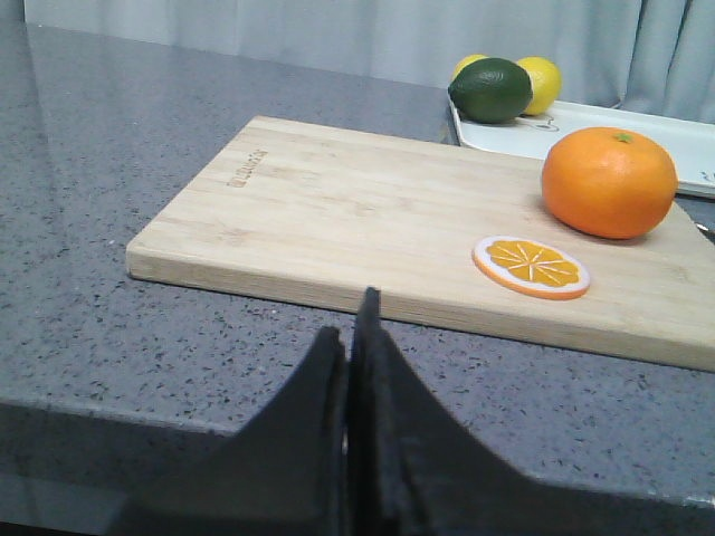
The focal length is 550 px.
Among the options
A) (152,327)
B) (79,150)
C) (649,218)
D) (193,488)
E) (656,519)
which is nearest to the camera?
(193,488)

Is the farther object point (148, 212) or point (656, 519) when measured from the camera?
point (148, 212)

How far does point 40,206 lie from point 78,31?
566 millimetres

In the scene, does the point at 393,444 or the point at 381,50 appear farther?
the point at 381,50

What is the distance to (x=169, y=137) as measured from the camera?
0.44 m

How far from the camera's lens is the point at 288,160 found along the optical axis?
379mm

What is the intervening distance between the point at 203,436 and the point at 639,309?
20.4 centimetres

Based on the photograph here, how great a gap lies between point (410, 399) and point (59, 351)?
0.568ft

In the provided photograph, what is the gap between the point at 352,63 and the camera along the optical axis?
29.57 inches

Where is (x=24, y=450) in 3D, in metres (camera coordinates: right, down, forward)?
(-0.117, 0.073, 0.194)

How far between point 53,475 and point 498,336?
188 mm

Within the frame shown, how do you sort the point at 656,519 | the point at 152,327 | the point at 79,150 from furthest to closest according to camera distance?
the point at 79,150 → the point at 152,327 → the point at 656,519

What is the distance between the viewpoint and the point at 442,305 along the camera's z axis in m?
0.25

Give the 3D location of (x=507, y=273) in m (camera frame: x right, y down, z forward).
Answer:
(0.073, 0.015, 0.268)

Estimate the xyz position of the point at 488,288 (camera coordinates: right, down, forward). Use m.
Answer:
(0.062, 0.022, 0.262)

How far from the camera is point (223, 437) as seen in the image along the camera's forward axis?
0.611 ft

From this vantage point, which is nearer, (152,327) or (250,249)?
(152,327)

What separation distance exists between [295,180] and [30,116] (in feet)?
0.81

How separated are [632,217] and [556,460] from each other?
0.566 ft

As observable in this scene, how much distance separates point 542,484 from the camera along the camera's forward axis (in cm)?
18.6

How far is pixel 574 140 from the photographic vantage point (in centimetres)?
33.3

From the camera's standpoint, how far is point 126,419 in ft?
0.62

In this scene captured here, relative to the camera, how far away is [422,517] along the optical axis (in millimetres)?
59
